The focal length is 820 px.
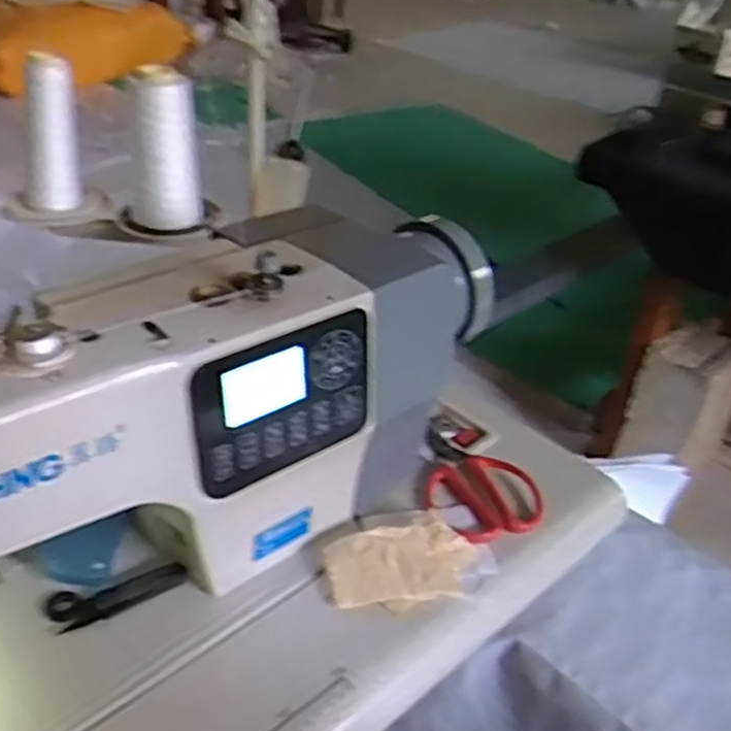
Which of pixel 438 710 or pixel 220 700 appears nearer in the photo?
pixel 220 700

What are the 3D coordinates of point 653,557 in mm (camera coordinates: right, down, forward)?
(341, 227, 980)

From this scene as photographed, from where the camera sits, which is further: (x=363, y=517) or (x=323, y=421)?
(x=363, y=517)

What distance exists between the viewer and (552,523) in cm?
73.0

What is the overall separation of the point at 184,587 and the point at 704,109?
4.492 feet

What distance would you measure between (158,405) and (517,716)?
0.62 m

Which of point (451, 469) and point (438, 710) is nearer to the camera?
point (451, 469)

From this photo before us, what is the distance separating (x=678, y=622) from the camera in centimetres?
88.7

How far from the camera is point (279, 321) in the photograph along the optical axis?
55.3 cm

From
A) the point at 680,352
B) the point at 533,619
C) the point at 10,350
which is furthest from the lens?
the point at 680,352

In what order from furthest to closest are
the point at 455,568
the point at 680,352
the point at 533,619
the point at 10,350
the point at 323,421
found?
the point at 680,352 > the point at 533,619 > the point at 455,568 > the point at 323,421 > the point at 10,350

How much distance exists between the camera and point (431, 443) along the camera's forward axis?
0.82m

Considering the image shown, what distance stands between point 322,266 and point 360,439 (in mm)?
147

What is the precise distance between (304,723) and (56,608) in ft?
0.67

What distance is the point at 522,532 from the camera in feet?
2.35

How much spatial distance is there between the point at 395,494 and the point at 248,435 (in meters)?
0.25

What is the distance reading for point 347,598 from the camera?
24.87 inches

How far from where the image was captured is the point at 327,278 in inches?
23.67

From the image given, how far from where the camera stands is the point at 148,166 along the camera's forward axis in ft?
2.97

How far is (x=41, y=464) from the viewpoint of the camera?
1.524 feet

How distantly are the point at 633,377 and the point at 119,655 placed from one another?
1329 mm

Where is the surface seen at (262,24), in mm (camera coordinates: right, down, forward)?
(-106, -350, 836)

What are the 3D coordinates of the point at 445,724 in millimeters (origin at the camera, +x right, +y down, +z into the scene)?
(91, 408, 939)
